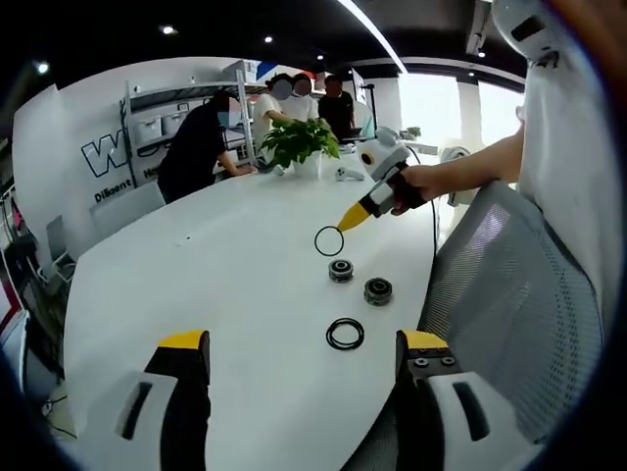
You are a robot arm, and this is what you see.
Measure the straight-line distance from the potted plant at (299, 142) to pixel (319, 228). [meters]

~0.532 m

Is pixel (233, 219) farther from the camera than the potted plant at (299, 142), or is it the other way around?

The potted plant at (299, 142)

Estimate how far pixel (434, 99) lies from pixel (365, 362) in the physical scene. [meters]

~5.973 m

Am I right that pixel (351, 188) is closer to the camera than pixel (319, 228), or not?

No

